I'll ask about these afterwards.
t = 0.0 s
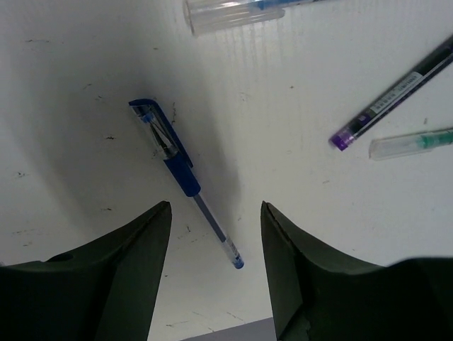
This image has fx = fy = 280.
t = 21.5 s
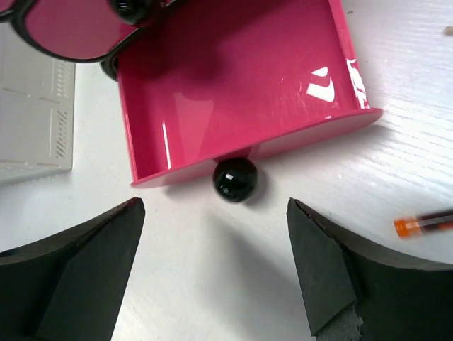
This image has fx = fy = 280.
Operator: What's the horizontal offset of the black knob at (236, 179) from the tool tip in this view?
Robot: Right: 12 mm.
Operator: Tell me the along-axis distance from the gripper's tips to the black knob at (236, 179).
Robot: 25 mm.
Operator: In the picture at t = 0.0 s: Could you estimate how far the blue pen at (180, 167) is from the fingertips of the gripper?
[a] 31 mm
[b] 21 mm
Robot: a
